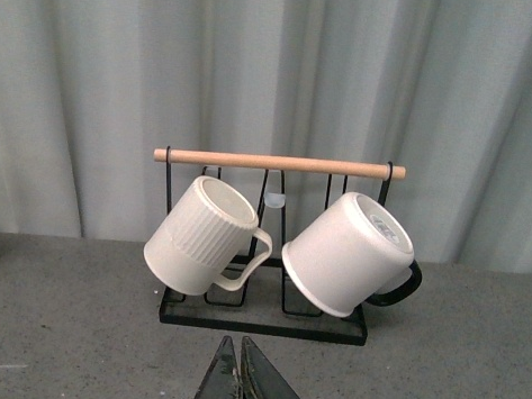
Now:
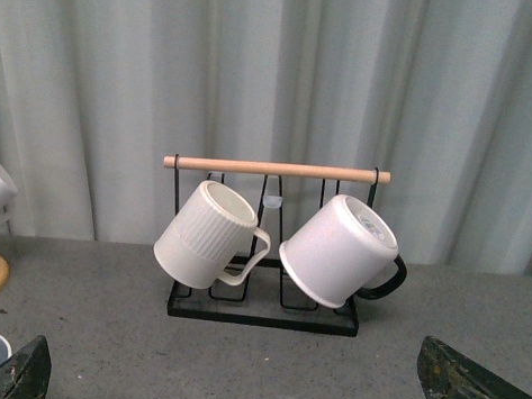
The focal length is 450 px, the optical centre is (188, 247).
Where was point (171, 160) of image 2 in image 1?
[162, 153]
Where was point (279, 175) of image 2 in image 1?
[281, 170]
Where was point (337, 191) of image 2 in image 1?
[345, 186]
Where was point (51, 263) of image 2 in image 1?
[34, 263]
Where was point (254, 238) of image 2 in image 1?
[254, 239]
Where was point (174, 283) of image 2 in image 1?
[167, 288]
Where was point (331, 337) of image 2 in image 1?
[337, 346]
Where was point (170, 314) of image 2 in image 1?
[162, 320]
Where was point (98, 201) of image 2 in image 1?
[84, 196]
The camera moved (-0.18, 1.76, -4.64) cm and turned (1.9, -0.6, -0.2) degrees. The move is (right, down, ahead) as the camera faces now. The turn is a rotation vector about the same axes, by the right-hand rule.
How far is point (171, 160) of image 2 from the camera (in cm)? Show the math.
In image 1: (162, 153)
Lens distortion: small
Corrected for the turn = (162, 153) rotated by (-1.9, 0.6, 0.2) degrees = (167, 168)
Shift in y = 168 - 160 = 8 px, too small to triangulate
Estimated depth: about 50.3 cm
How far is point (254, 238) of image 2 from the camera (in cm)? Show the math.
In image 1: (254, 239)
Lens distortion: small
Corrected for the turn = (254, 239) rotated by (-1.9, 0.6, 0.2) degrees = (259, 254)
Shift in y = 254 - 238 = 16 px
Pixels from centre = 254 - 247 = 7 px
Depth = (focal length * move down - pixels from centre * move ahead) / shift = (450 * 1.76 - 7 * (-4.64)) / 16 = (792 - (-32.48)) / 16 = 824.48 / 16 = 51.5 cm
